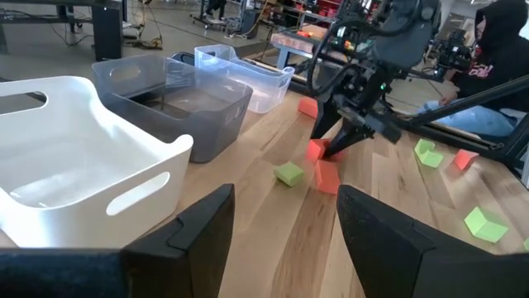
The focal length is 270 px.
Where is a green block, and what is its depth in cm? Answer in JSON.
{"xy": [488, 228], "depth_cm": 35.7}
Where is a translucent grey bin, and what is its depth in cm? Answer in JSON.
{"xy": [177, 100], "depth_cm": 50.7}
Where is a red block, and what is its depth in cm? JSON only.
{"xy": [326, 170], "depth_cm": 39.6}
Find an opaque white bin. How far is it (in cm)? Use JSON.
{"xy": [92, 174], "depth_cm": 29.8}
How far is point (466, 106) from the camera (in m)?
0.616
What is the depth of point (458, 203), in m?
0.431
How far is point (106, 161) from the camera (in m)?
0.321
